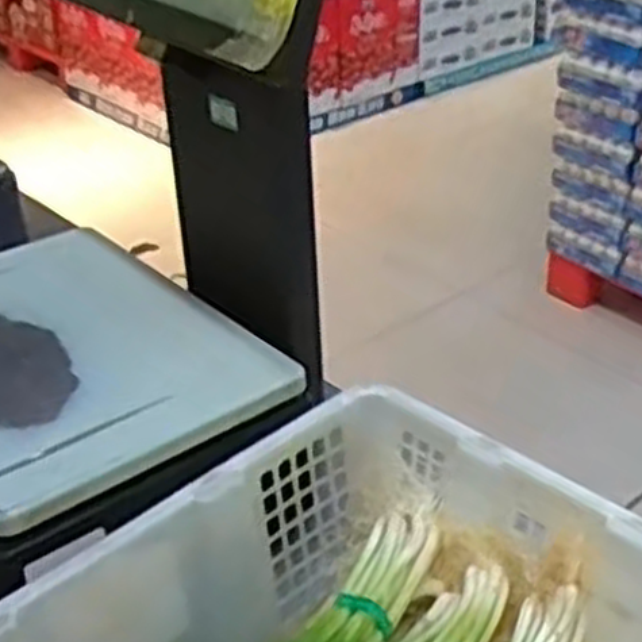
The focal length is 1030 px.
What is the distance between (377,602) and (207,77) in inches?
17.06

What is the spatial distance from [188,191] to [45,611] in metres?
0.471

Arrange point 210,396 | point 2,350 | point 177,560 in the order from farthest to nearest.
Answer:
point 2,350, point 210,396, point 177,560

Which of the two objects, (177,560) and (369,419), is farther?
(369,419)

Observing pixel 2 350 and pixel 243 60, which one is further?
pixel 2 350

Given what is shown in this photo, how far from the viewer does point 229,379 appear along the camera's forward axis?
76.3 cm

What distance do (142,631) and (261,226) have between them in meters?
0.371

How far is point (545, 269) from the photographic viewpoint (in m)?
2.797

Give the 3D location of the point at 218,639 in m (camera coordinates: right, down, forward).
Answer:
(-0.068, 0.212, 0.707)

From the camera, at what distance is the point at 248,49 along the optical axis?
681 millimetres

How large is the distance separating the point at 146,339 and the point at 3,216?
416mm

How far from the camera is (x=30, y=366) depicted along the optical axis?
2.638 feet

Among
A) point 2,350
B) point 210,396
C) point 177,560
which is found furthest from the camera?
point 2,350

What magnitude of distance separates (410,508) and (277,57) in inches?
12.63

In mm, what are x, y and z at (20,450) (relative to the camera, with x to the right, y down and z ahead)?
(-201, 87, 717)

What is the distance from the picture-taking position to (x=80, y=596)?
61.2cm

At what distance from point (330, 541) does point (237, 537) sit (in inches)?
3.84

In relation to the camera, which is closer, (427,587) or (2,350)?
(427,587)

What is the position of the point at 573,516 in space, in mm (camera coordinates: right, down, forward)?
(158, 122, 643)

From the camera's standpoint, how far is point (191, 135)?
914 millimetres

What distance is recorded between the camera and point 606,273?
255.4 centimetres

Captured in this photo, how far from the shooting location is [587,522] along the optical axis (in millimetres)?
636

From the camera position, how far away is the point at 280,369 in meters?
0.790
